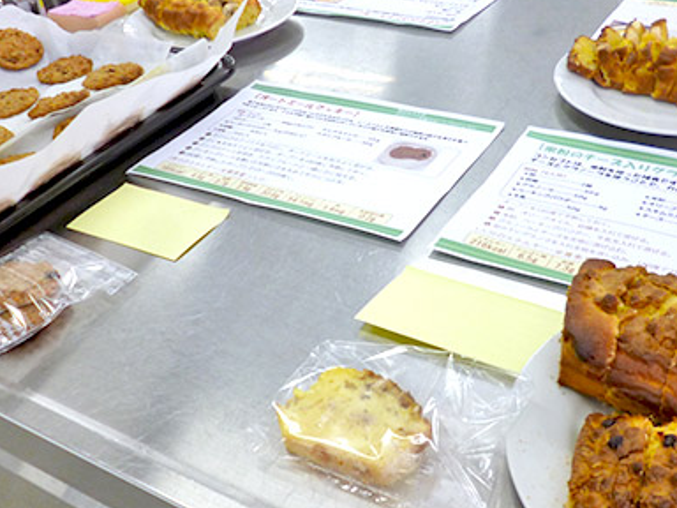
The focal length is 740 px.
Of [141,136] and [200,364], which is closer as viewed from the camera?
[200,364]

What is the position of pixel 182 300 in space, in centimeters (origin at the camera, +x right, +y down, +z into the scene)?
(-17, 5, 81)

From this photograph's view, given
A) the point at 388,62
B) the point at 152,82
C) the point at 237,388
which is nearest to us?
the point at 237,388

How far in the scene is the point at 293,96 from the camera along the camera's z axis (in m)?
1.15

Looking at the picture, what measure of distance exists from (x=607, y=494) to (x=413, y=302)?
0.97ft

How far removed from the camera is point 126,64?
118 centimetres

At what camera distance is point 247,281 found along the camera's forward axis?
82 cm

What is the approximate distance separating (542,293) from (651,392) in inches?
7.5

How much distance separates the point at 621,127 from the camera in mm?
955

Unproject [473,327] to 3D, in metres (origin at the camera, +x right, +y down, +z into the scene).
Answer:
(0.13, 0.07, 0.71)

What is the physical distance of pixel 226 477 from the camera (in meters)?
0.62

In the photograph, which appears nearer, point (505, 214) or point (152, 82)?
point (505, 214)

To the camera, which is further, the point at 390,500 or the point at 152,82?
the point at 152,82

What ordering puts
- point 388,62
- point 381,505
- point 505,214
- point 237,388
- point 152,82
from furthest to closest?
point 388,62
point 152,82
point 505,214
point 237,388
point 381,505

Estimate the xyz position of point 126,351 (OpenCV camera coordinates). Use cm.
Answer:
(-22, 10, 76)

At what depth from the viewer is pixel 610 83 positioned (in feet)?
3.36

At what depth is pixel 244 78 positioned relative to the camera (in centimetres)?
124

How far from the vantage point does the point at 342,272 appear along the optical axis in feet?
2.66

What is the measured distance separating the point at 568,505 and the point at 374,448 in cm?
15

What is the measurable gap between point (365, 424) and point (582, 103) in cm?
61

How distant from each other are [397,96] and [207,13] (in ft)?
1.27

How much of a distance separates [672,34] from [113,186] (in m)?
0.89

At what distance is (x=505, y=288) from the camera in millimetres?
747
